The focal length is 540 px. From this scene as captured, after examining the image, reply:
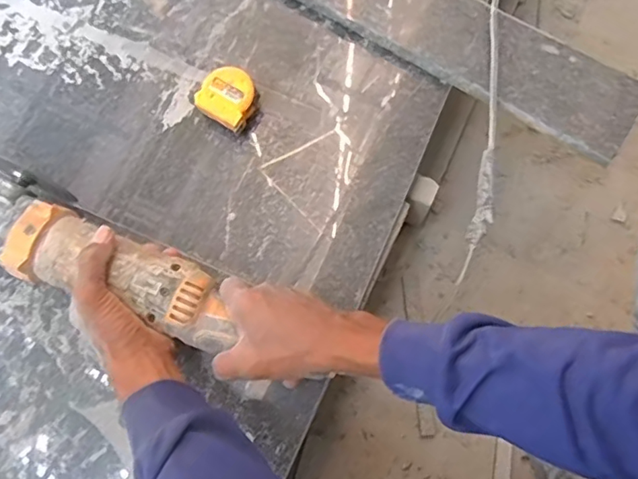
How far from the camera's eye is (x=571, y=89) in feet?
1.865

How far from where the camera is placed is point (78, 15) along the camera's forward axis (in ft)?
2.013

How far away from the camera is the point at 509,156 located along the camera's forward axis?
74.3 centimetres

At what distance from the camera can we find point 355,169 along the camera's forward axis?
1.865ft

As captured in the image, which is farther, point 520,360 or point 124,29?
point 124,29

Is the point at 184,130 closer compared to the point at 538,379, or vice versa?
the point at 538,379

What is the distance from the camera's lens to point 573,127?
56.2 centimetres

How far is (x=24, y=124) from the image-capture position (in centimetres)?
58.2

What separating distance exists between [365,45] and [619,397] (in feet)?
1.468

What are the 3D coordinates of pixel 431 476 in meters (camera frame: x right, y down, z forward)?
(0.134, 0.281, 0.637)

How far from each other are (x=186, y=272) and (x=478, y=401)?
262mm

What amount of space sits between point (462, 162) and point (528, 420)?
1.475 ft

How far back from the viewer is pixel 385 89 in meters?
0.594

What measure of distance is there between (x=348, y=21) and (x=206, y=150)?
0.214 meters

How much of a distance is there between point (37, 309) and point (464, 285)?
498 mm

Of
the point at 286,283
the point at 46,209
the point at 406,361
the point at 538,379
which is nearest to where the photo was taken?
the point at 538,379

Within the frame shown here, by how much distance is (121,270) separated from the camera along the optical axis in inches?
18.07

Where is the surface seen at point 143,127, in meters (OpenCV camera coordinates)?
(-0.190, -0.121, 0.582)

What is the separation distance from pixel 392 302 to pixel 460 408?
1.066 feet

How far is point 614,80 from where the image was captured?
1.869ft

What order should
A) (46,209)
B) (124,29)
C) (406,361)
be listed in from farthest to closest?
(124,29)
(46,209)
(406,361)

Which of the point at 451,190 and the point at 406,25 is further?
the point at 451,190

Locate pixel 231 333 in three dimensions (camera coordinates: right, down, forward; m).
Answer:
(-0.075, 0.081, 0.465)
